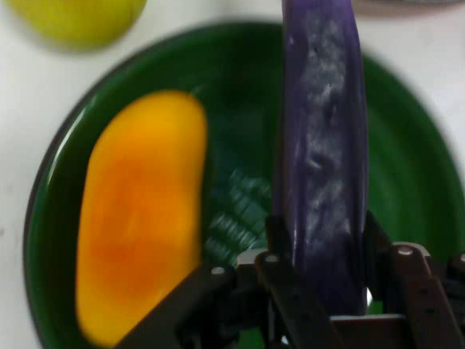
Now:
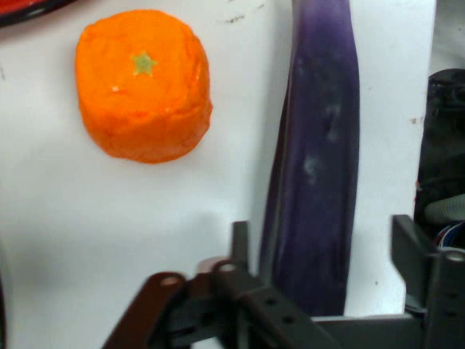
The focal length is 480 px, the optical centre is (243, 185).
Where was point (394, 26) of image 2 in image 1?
out of view
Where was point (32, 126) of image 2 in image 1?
[446, 89]
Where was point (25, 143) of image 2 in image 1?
[441, 102]
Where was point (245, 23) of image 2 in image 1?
out of view
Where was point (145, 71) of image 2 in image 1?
out of view
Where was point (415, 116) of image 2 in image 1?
out of view
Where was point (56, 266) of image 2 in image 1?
out of view
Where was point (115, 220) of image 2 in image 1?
out of view
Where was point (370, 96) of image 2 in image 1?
out of view
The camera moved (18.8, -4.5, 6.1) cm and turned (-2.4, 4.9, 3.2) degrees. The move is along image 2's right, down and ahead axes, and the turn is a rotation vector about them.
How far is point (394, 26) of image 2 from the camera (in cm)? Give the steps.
Same point in image 1: out of view, so can't triangulate
Depth ≈ 24.9 cm
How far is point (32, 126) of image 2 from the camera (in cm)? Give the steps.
Same point in image 1: (446, 89)
Lens distortion: small
Without the rotation = (446, 89) rotated by (2.4, -4.9, -3.2) degrees = (395, 61)
Shift in x = 395 - 32 = 363 px
Pixels from centre = 395 - 243 = 152 px
Depth = (focal length * move right - pixels from centre * move ahead) / shift = (480 * 18.8 - 152 * 6.1) / 363 = (9024 - 927.2) / 363 = 8096.8 / 363 = 22.3 cm
